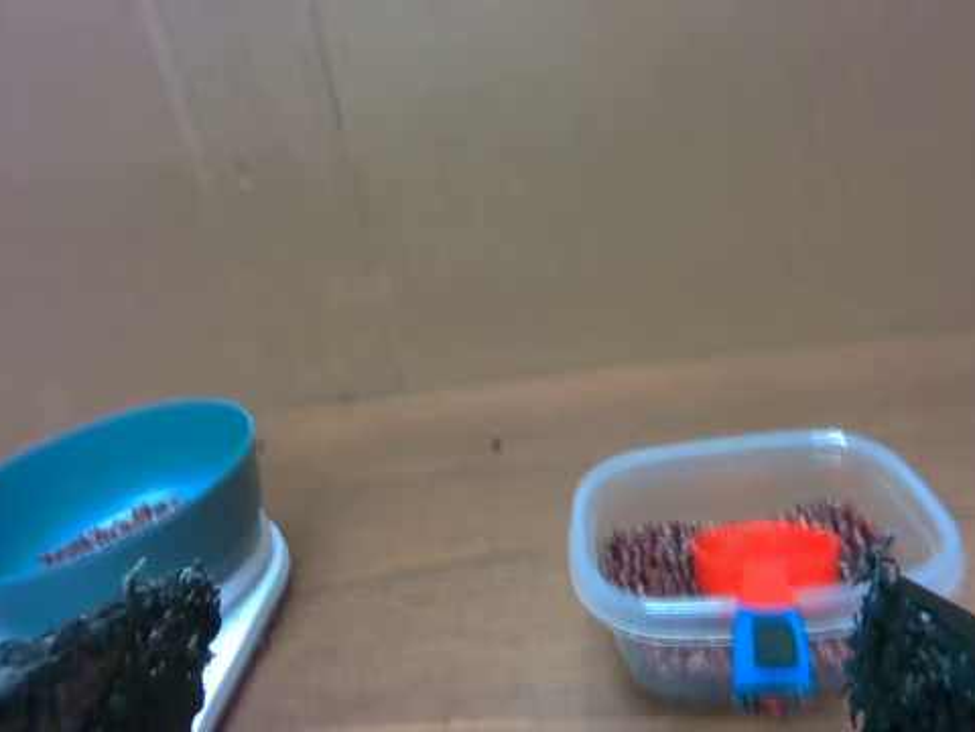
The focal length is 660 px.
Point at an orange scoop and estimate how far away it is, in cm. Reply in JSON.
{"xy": [781, 541], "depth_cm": 31.6}
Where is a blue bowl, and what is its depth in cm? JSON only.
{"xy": [167, 450], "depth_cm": 43.3}
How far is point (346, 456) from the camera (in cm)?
55.0
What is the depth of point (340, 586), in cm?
40.0
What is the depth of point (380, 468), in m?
0.52
